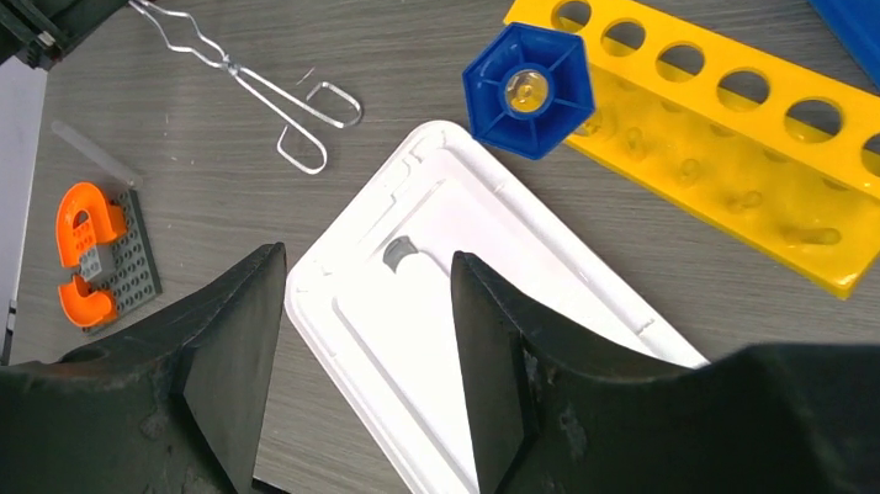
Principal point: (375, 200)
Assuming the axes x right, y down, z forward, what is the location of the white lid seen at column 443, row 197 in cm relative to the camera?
5.3, -0.2, 42.0

